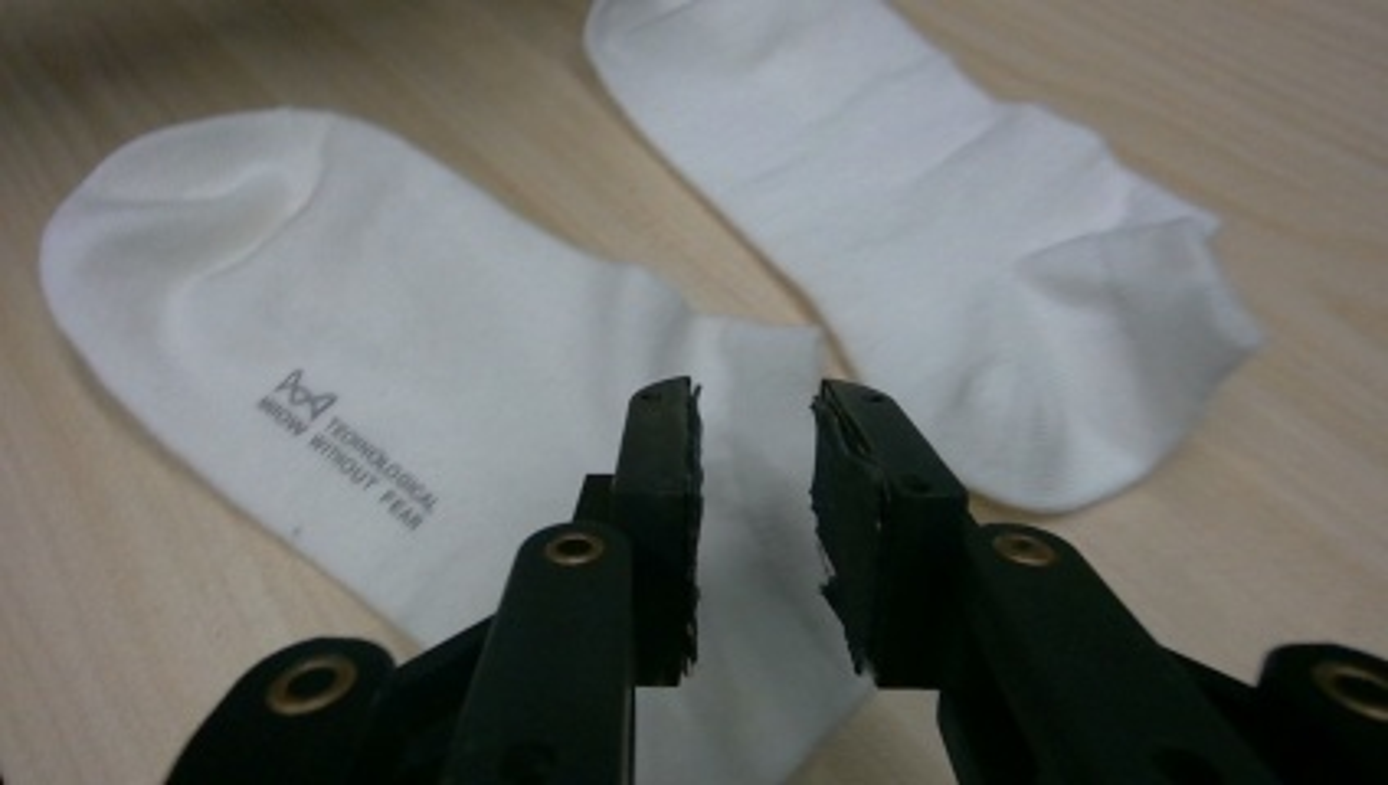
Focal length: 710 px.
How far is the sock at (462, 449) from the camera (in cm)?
14.3
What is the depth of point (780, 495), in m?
0.127
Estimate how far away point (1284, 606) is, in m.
0.124
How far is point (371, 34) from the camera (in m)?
0.199
